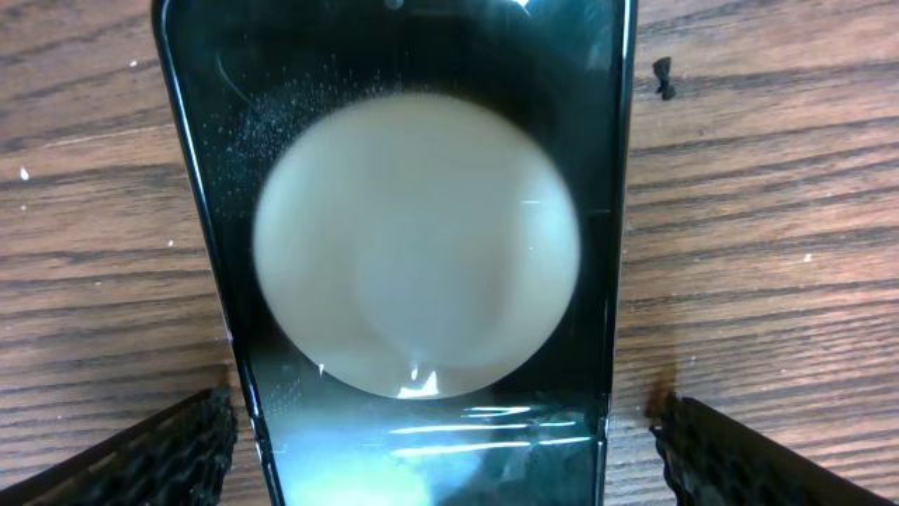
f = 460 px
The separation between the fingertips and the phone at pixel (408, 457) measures 0.5 in.
